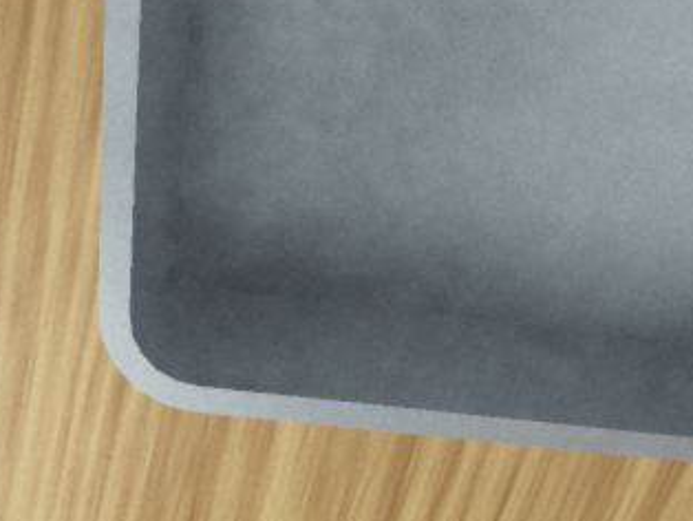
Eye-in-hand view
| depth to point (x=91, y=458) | 18.5 cm |
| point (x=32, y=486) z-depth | 18.7 cm |
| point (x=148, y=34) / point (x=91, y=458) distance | 9.8 cm |
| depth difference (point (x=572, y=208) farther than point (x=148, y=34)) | 4.0 cm |
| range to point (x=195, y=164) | 15.9 cm |
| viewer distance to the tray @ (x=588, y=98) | 15.4 cm |
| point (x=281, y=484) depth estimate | 18.7 cm |
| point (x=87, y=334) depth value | 17.6 cm |
